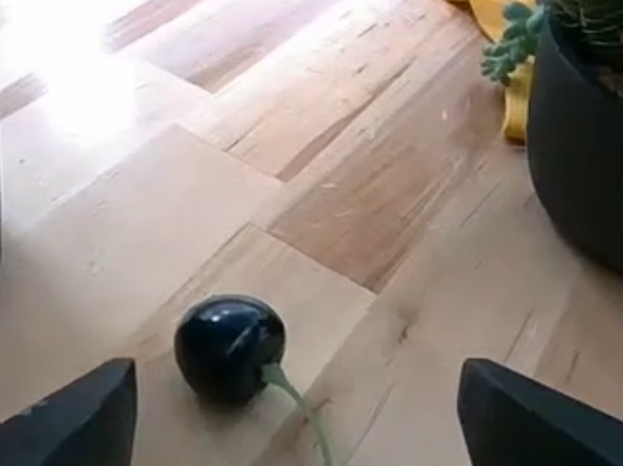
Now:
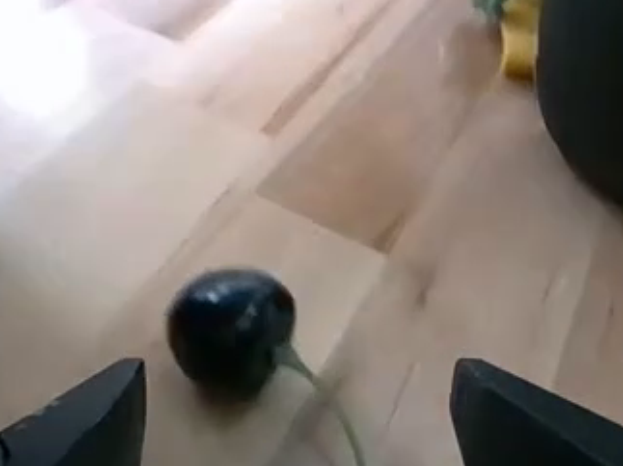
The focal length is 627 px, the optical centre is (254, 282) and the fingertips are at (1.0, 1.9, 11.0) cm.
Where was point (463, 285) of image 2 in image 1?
[443, 325]
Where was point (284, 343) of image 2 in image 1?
[272, 364]
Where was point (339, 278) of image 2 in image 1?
[331, 310]
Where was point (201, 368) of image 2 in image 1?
[198, 380]
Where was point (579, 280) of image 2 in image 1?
[549, 328]
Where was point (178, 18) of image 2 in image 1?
[214, 71]
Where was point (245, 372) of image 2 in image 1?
[236, 387]
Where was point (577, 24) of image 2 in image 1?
[556, 104]
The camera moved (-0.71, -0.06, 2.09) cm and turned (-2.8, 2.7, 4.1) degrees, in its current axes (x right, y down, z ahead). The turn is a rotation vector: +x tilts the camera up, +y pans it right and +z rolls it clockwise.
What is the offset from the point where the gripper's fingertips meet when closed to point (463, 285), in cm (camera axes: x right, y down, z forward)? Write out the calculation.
Match in image 1: (443, 325)
Lens distortion: small
Corrected for the turn = (443, 325) rotated by (2.8, -2.7, -4.1) degrees = (412, 282)
Parallax in x = 412 - 463 = -51 px
Pixels from centre = 412 - 254 = 158 px
Depth = (focal length * move right - pixels from centre * move ahead) / parallax = (627 * (-0.71) - 158 * 2.09) / (-51) = (-445.17 - 330.22) / (-51) = -775.39 / (-51) = 15.2 cm
Right of the camera = (x - centre x) * depth / focal length = (463 - 254) * 15.2 / 627 = 5.1 cm
Down from the camera = (y - centre y) * depth / focal length = (285 - 282) * 15.2 / 627 = 0.1 cm
Offset = (right, down, depth) - fingertips = (5.1, 0.1, 15.2) - (1.0, 1.9, 11.0) = (4.1, -1.8, 4.2) cm
Between the fingers? no
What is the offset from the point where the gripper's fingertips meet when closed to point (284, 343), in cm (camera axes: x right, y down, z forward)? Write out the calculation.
Match in image 1: (272, 364)
Lens distortion: small
Corrected for the turn = (272, 364) rotated by (2.8, -2.7, -4.1) degrees = (247, 333)
Parallax in x = 247 - 284 = -37 px
Pixels from centre = 247 - 254 = -7 px
Depth = (focal length * move right - pixels from centre * move ahead) / parallax = (627 * (-0.71) - (-7) * 2.09) / (-37) = (-445.17 - (-14.63)) / (-37) = -430.54 / (-37) = 11.6 cm
Right of the camera = (x - centre x) * depth / focal length = (284 - 254) * 11.6 / 627 = 0.6 cm
Down from the camera = (y - centre y) * depth / focal length = (343 - 282) * 11.6 / 627 = 1.1 cm
Offset = (right, down, depth) - fingertips = (0.6, 1.1, 11.6) - (1.0, 1.9, 11.0) = (-0.4, -0.8, 0.6) cm
Between the fingers? maybe
